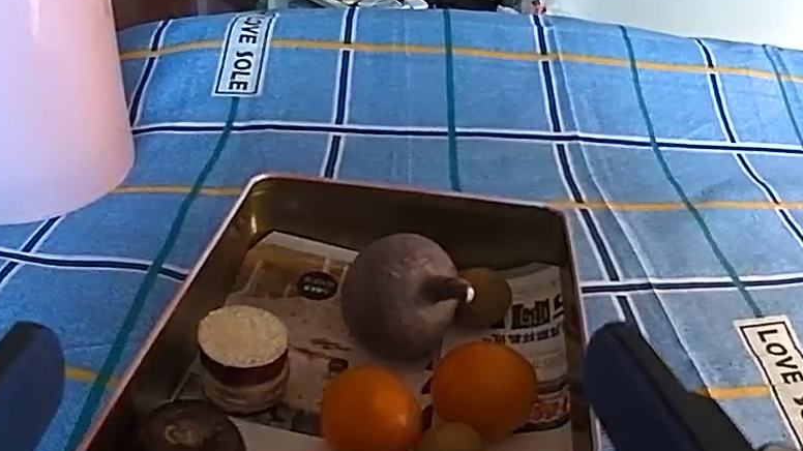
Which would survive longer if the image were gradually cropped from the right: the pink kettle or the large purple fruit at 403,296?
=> the pink kettle
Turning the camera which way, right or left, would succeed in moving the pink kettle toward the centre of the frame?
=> left
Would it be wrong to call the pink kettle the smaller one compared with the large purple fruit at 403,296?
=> yes
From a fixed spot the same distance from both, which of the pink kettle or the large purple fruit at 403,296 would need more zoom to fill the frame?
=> the large purple fruit
